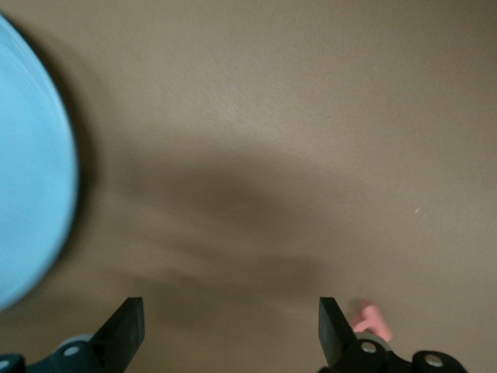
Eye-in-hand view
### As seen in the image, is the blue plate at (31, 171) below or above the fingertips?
above

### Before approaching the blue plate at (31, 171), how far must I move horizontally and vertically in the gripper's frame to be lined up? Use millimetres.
left by 123 millimetres, up by 72 millimetres

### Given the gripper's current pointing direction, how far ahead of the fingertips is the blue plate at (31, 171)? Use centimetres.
about 2.3 centimetres

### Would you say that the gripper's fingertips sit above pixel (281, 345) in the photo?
yes

